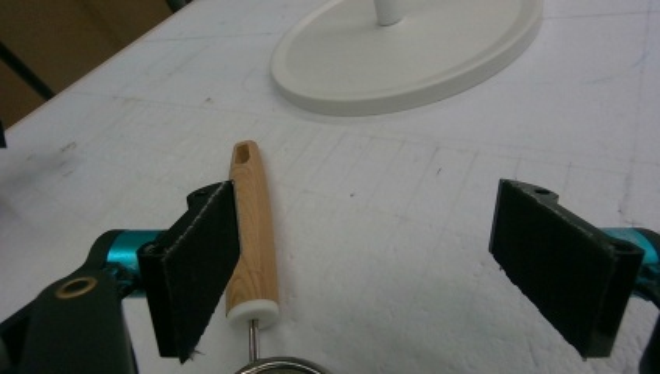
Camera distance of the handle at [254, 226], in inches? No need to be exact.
Approximately 6 inches.
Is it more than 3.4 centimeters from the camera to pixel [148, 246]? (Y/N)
Y.
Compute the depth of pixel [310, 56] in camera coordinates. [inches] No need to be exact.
Approximately 11 inches.
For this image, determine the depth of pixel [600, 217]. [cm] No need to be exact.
Approximately 13 centimeters.
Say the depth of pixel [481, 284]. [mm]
Approximately 125 millimeters.
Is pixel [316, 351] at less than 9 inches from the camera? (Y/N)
Y.
